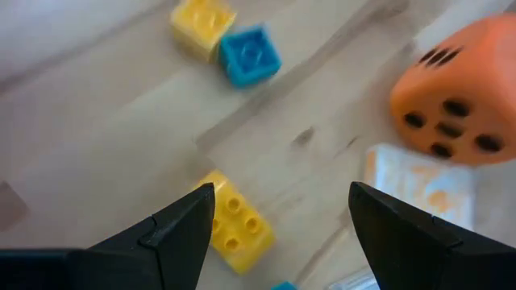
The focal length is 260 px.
| fingertip-to-orange dotted die distance | 13.6 cm |
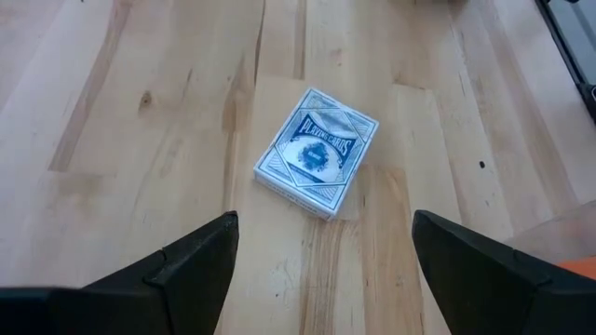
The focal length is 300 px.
| fingertip-to-blue-printed pack distance | 11.2 cm |
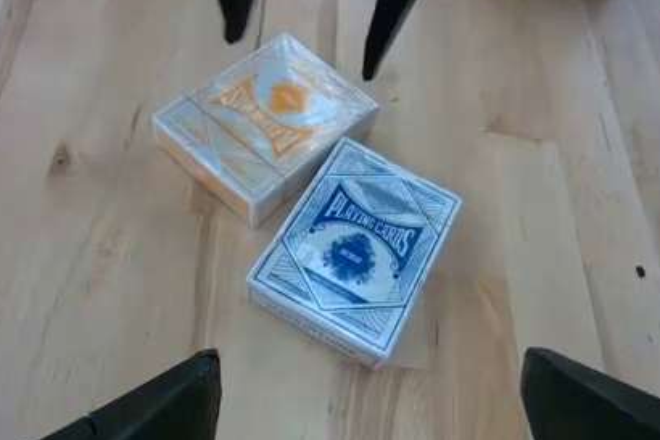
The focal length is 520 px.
| fingertip-to-blue-printed pack distance | 11.4 cm |
